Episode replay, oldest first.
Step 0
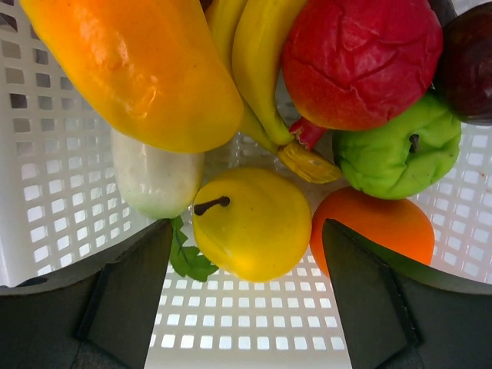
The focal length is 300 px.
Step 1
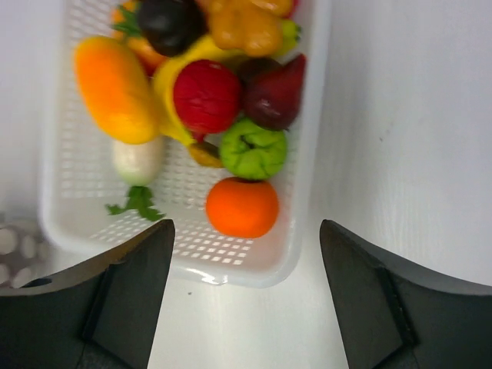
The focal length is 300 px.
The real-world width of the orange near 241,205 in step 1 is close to 0.074 metres.
